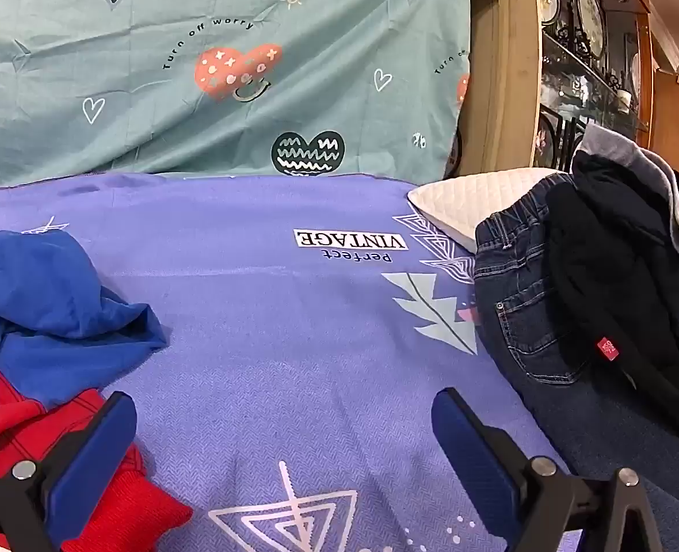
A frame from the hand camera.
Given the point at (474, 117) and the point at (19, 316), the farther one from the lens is the point at (474, 117).
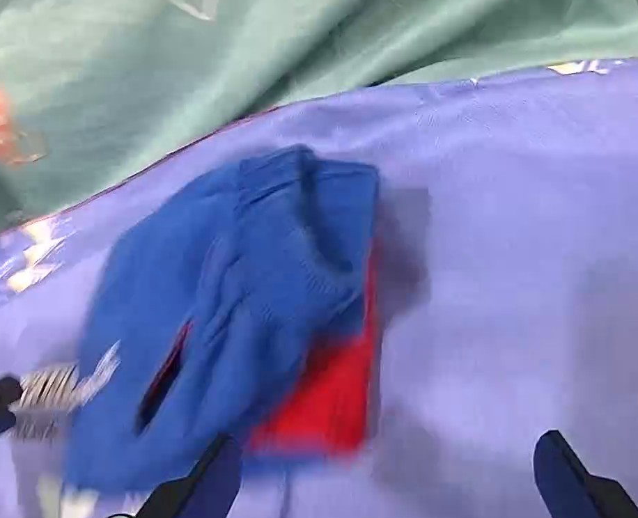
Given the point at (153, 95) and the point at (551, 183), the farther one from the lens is the point at (153, 95).
